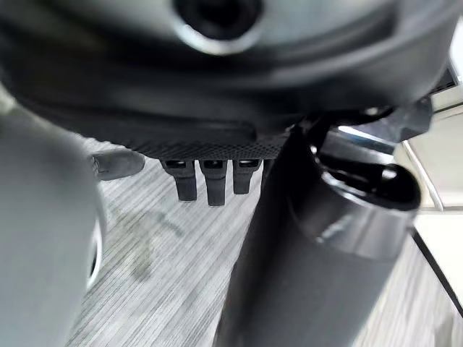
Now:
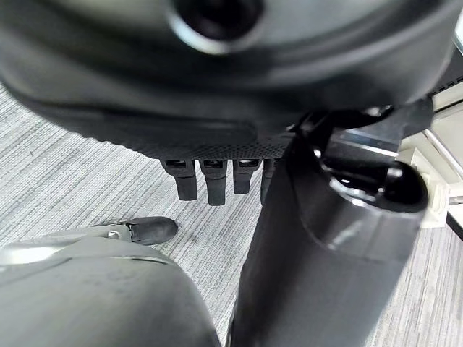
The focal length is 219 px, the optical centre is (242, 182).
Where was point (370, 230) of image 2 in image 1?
moved
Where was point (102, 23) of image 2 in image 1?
on the gripper
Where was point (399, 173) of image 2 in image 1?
on the gripper
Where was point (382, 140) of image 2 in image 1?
moved
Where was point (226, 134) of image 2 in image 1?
on the gripper
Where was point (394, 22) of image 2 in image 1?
on the gripper
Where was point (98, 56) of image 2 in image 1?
on the gripper
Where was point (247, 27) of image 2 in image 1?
on the gripper
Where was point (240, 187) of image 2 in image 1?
on the gripper
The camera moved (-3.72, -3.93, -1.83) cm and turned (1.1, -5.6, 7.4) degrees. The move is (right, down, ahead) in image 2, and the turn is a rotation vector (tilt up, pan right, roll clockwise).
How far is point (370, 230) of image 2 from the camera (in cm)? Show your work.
In image 1: it moved, so can't triangulate
Estimated depth ≈ 4.8 cm
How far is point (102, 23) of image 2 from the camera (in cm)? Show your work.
In image 1: it moves with the camera, so can't triangulate
Estimated depth ≈ 4.4 cm
